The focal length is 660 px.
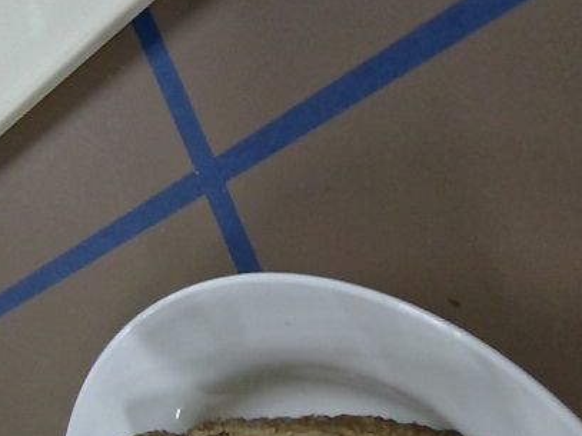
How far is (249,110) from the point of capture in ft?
0.76

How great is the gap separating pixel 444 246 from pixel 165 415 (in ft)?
0.39

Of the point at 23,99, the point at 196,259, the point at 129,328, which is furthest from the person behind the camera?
the point at 23,99

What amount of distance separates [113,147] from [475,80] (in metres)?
0.15

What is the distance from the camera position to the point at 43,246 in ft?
0.97

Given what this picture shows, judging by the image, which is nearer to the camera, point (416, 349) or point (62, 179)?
point (416, 349)

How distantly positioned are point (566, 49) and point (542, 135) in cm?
2.3

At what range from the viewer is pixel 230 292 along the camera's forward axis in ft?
0.65

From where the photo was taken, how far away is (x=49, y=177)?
29.0 centimetres

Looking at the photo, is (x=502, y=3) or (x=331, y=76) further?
(x=331, y=76)

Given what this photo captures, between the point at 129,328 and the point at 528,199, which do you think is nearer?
the point at 528,199

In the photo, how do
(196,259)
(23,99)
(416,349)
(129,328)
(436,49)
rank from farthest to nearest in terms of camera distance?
(23,99), (196,259), (129,328), (436,49), (416,349)

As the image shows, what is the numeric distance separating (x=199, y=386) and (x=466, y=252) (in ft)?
0.34

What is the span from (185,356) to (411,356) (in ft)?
0.27

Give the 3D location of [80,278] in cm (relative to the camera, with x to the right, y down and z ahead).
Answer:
(-9.0, 2.6, 28.6)

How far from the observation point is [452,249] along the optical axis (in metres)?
0.20

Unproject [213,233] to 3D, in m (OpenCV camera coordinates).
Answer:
(-0.029, 0.006, 0.246)

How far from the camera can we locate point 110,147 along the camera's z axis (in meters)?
0.27

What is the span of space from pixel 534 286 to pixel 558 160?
36mm

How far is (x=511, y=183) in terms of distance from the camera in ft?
0.61

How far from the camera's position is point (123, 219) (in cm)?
26.9

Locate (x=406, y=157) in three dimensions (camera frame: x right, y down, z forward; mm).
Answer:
(36, -18, 203)

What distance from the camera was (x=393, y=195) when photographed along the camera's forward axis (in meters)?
0.21
